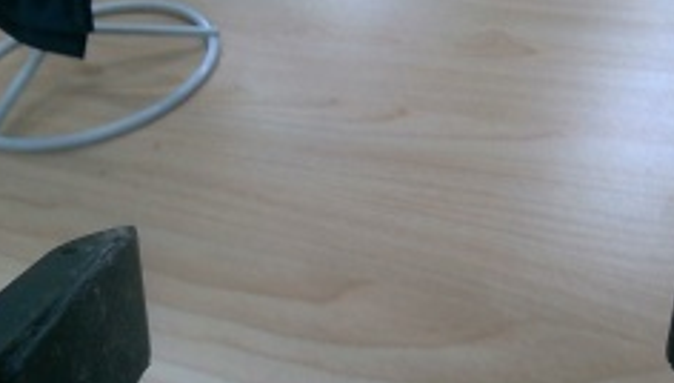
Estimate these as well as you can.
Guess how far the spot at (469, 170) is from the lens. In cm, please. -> 24.4
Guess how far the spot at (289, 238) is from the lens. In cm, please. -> 22.8
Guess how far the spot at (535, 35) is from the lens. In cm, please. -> 31.0
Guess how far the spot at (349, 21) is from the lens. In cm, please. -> 34.0
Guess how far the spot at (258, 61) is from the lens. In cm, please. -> 32.1
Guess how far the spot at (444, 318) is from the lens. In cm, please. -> 19.4
